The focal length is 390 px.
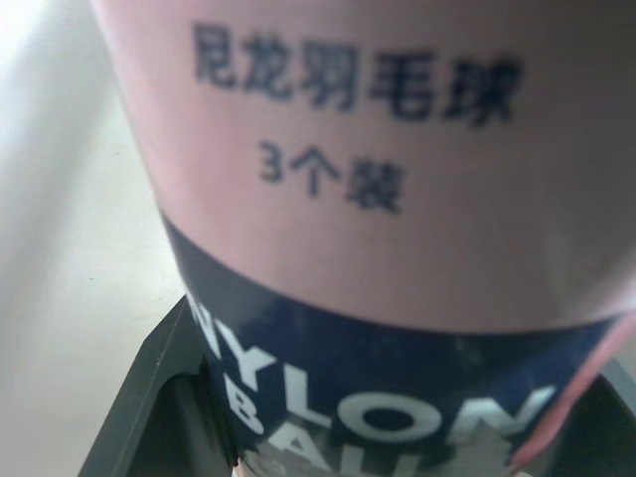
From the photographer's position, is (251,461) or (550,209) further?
(251,461)

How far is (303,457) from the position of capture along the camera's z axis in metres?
0.062

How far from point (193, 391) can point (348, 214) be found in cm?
4.0

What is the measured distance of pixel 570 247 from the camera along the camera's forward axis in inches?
1.74

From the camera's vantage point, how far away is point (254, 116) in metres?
0.042

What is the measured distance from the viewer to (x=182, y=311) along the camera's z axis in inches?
2.81

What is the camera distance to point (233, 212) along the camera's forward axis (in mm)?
49

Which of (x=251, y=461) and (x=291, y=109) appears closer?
(x=291, y=109)

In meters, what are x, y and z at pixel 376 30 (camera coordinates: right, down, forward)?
(0.005, -0.019, 0.035)

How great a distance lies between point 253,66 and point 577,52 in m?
0.030

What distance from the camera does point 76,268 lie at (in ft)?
0.449

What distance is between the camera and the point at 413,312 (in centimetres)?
4.9

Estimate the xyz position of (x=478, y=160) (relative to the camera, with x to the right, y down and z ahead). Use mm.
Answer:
(16, -8, 39)

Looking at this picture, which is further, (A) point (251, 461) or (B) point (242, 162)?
(A) point (251, 461)

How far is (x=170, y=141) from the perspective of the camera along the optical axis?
4.9 centimetres

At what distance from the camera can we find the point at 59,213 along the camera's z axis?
14.4 centimetres

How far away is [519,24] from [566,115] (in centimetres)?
1.0

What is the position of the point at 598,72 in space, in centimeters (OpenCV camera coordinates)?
(2.6, -1.5, 3.6)

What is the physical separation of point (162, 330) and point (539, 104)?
0.064 m

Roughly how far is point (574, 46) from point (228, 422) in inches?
2.77

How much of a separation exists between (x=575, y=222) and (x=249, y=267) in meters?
0.039
